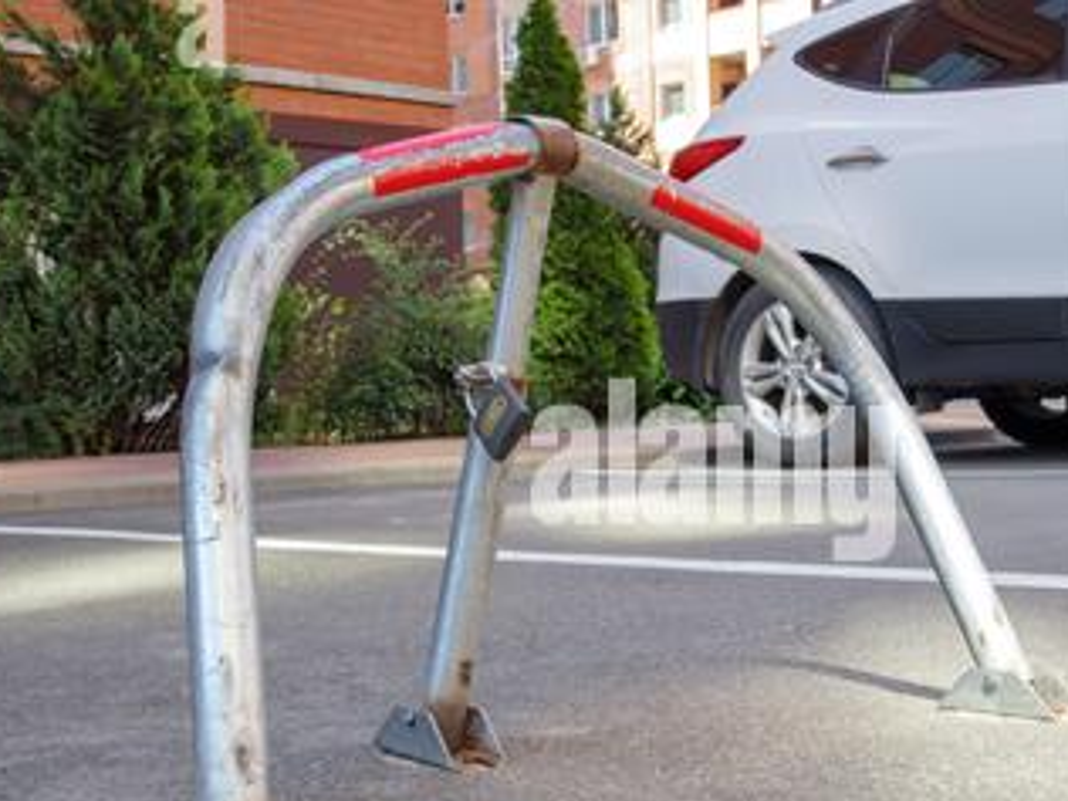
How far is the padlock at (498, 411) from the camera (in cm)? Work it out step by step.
Edges: (463, 365), (504, 461)
Actual span: about 15.9 cm
Span in pixels = sqrt((504 - 463)^2 + (461 - 365)^2) = 104 px
Focal length: about 1910 px
Depth = focal length * actual span / span in pixels = 1910 * 15.9 / 104 = 292.0 cm
